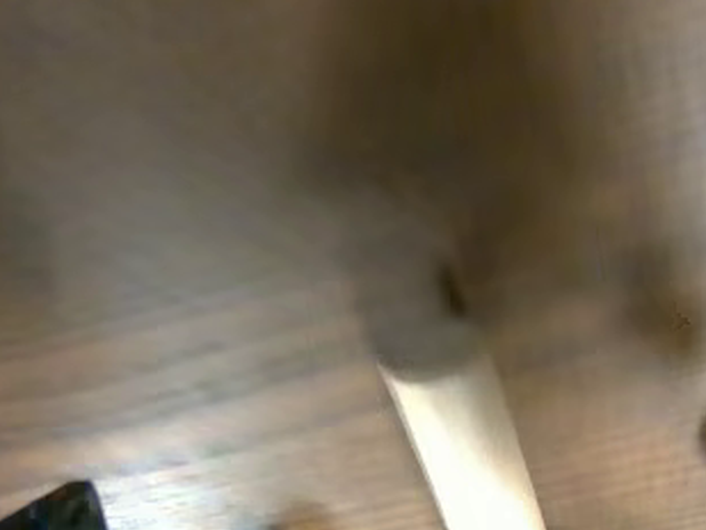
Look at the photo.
range to point (170,101)	4 inches
point-to-point distance point (629,467)–point (206,314)	3 inches
line length point (170,101) to point (446,282)	2 inches
estimated depth of point (629,467)	5 inches
